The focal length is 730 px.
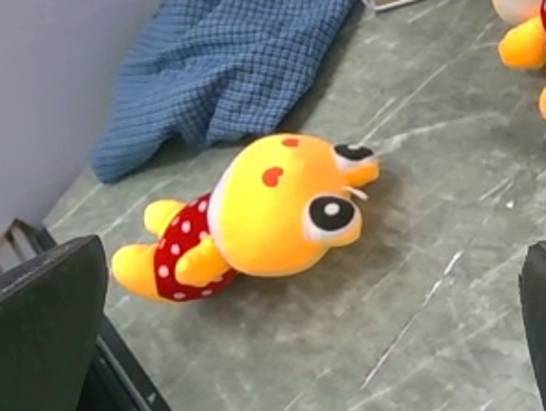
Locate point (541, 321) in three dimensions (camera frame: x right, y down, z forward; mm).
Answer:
(49, 21, 131)

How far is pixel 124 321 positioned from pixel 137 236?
92mm

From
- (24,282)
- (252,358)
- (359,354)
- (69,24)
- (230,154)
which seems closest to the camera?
(24,282)

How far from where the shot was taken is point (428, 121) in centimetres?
53.9

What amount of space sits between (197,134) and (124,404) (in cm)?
24.6

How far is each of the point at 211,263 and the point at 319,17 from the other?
0.259 meters

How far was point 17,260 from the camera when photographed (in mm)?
829

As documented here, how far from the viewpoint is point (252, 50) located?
636 millimetres

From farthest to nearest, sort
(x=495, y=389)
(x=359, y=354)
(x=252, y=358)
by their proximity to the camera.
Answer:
1. (x=252, y=358)
2. (x=359, y=354)
3. (x=495, y=389)

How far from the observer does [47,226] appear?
2.745ft

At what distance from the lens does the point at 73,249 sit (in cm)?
14.0

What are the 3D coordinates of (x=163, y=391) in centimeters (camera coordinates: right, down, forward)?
(-8.2, 14.2, 57.3)

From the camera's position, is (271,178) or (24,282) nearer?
(24,282)

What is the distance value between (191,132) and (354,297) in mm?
264

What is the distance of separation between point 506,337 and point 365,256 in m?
0.127

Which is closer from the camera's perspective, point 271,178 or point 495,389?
point 495,389

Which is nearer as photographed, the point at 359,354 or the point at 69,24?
the point at 359,354

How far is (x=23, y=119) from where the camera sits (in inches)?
32.71

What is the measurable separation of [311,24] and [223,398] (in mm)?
325

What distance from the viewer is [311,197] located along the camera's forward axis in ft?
1.573

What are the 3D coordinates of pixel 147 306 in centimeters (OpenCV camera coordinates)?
(-10.7, 8.6, 64.2)

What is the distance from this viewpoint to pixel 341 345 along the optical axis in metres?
0.484

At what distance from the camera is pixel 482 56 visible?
538mm
